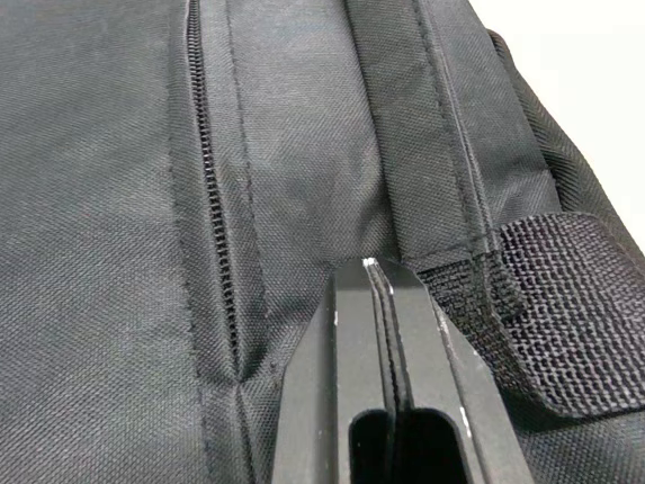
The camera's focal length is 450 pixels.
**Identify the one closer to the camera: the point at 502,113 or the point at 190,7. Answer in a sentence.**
Between the point at 190,7 and the point at 502,113, the nearer to the camera turns out to be the point at 502,113.

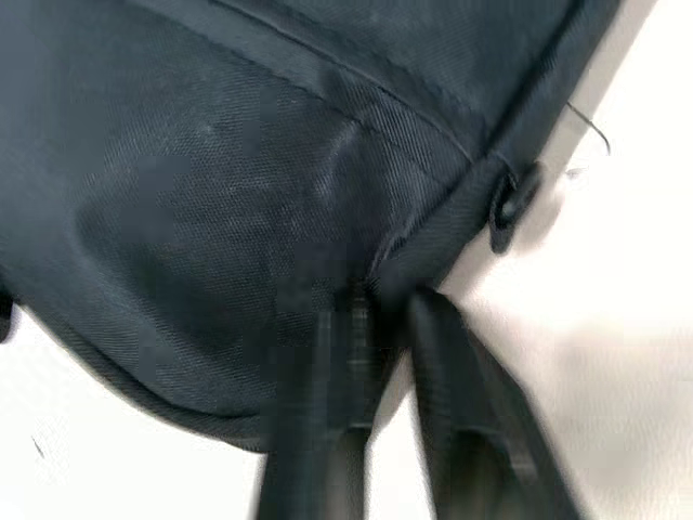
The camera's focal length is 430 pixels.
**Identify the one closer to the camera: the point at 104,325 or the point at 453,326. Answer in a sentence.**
Between the point at 453,326 and the point at 104,325, the nearer to the camera turns out to be the point at 453,326.

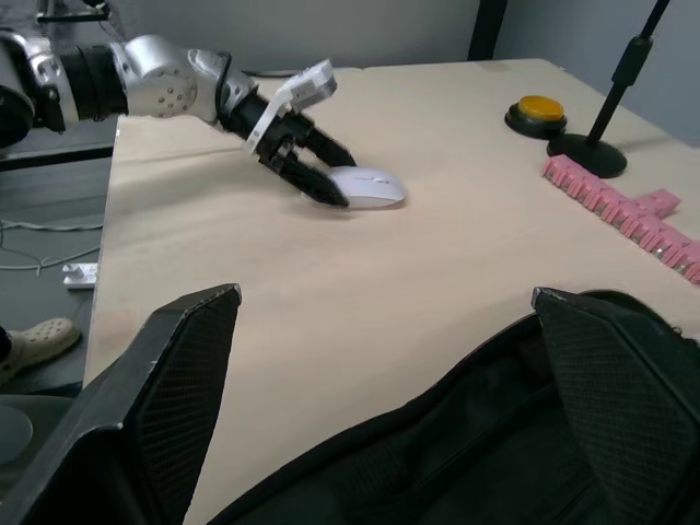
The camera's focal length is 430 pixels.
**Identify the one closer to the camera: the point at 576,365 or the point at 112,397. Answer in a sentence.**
Between the point at 112,397 and the point at 576,365, the nearer to the camera turns out to be the point at 112,397.

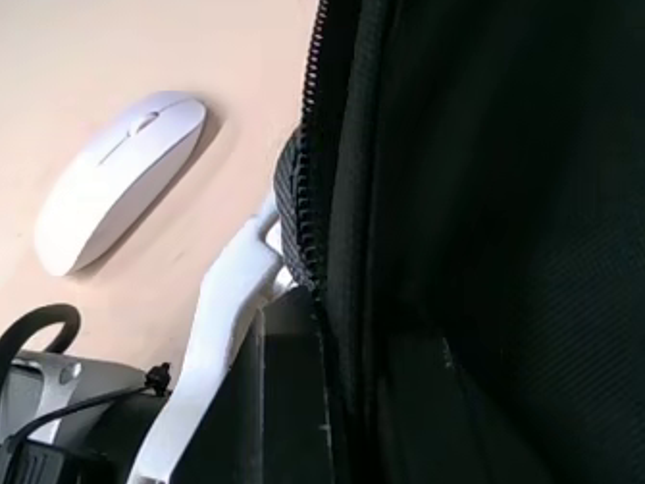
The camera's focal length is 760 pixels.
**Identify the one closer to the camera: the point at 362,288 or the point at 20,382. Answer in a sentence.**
Between the point at 20,382 and the point at 362,288, the nearer to the camera turns out to be the point at 362,288.

